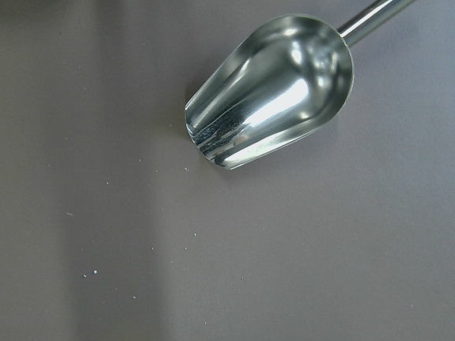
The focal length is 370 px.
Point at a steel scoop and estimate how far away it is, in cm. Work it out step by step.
Position in the image: (272, 91)
Edges: (270, 19), (347, 97)
Apparent size = sqrt((347 - 270)^2 + (97 - 19)^2) = 110 px
True size: about 9.0 cm
Distance = focal length * true size / apparent size = 370 * 9.0 / 110 = 30.3 cm
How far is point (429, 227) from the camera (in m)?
0.345
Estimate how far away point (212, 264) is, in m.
0.350
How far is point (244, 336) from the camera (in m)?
0.354
